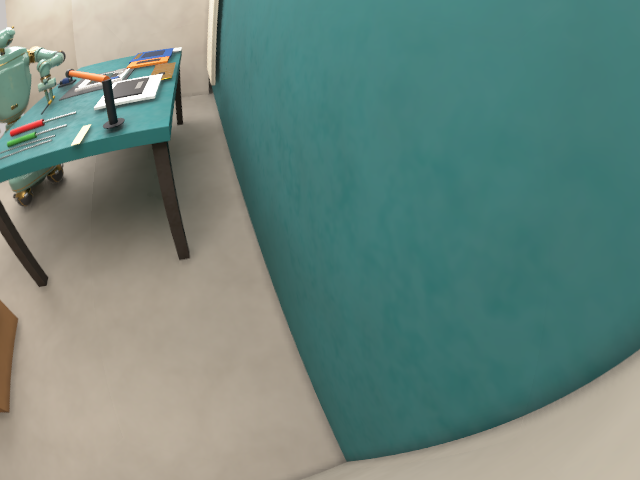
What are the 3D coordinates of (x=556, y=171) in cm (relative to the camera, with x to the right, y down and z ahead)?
(20.4, -5.9, 18.9)

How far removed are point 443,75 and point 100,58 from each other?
12.419 ft

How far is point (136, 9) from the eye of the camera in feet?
6.631

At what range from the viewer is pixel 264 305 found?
130.8cm

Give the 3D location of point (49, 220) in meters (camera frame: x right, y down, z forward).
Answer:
(-1.861, -0.134, 1.393)

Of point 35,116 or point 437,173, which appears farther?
point 35,116

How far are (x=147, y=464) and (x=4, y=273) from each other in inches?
58.91

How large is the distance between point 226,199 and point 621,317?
1.881 metres

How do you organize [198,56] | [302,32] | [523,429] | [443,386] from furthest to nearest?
[198,56] > [302,32] > [443,386] > [523,429]

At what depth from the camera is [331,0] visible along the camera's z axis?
17.49 inches

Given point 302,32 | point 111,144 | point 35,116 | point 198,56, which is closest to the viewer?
point 302,32

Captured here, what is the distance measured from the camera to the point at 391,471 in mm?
359

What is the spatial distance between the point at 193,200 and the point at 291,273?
106.7 centimetres

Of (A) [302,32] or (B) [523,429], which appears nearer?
(B) [523,429]

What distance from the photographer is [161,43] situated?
245.4cm

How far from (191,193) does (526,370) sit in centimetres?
193.3

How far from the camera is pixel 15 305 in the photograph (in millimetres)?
944

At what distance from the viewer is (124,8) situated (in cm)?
194.2

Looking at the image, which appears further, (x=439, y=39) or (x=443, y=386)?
(x=443, y=386)

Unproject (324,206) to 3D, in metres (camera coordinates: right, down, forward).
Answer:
(0.010, -0.076, 0.663)

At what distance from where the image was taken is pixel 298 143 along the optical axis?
29.38 inches

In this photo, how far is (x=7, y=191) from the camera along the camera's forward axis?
58.62 inches

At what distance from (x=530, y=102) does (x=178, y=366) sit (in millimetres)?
1302
